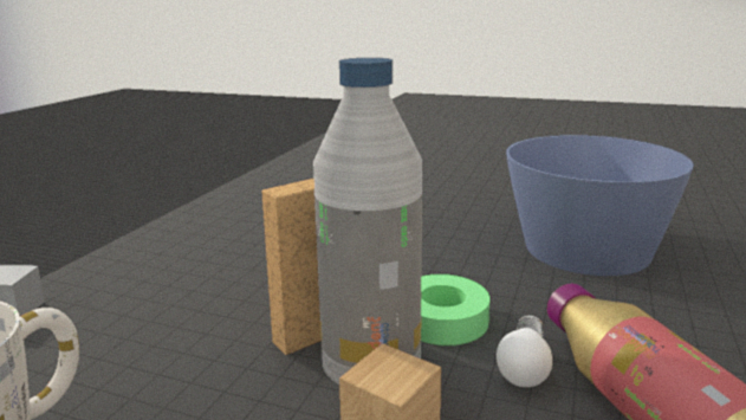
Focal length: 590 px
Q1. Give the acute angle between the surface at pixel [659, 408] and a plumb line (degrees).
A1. Around 20°

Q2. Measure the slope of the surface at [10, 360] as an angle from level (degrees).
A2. Around 88°

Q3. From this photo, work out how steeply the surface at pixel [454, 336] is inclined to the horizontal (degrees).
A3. Around 90°

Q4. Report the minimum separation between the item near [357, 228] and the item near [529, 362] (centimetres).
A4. Around 5 cm

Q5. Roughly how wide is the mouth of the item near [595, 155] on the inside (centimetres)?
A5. Around 15 cm

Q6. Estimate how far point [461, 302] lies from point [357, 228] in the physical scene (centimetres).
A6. Around 15 cm

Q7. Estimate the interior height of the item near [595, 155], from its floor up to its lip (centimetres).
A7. Around 8 cm

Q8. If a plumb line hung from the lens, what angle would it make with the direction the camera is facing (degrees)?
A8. Around 69°

